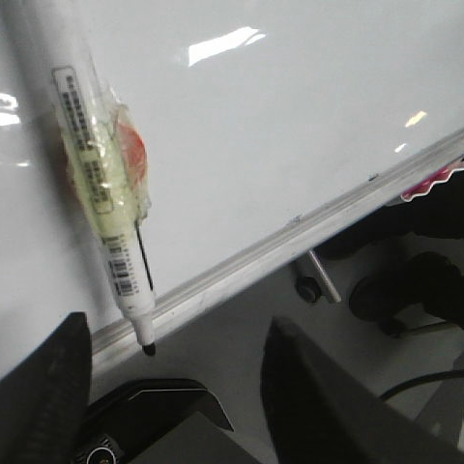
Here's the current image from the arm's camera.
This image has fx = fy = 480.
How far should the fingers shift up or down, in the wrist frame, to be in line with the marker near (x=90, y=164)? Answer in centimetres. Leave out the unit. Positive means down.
-3.3
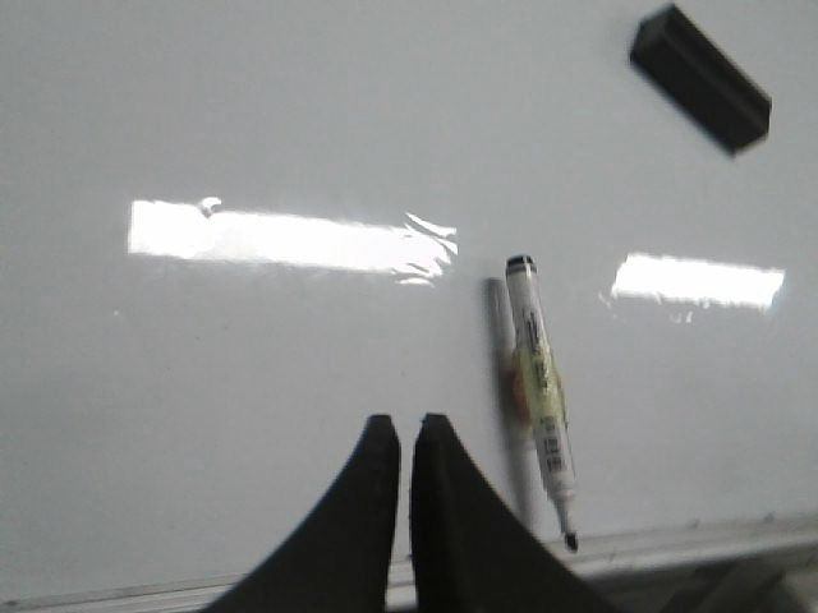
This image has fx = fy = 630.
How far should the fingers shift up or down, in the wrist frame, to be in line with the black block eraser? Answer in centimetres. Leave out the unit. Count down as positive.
-4.9
